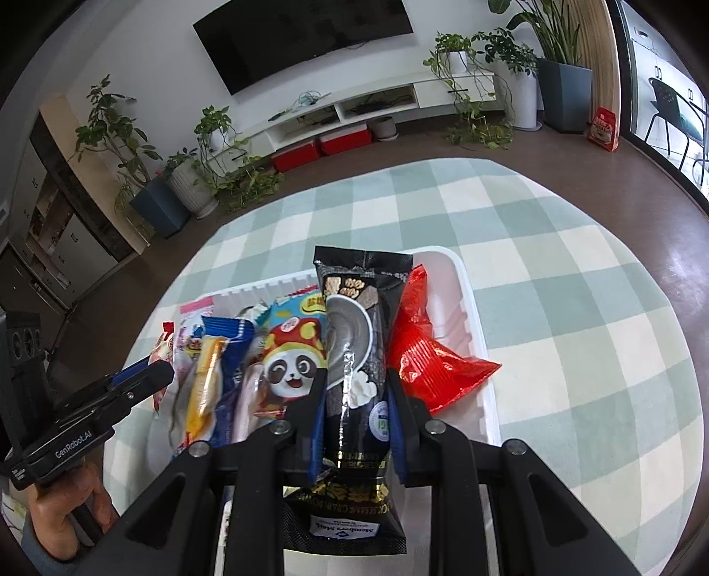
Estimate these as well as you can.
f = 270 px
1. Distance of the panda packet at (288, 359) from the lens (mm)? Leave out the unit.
146
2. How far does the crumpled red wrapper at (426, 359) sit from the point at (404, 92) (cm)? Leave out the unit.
209.5
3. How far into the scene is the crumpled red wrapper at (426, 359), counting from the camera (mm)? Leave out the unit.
130
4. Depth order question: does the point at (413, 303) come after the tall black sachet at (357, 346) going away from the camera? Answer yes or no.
yes
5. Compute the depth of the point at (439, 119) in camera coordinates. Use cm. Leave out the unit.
175.8
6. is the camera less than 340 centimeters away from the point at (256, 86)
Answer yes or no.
yes
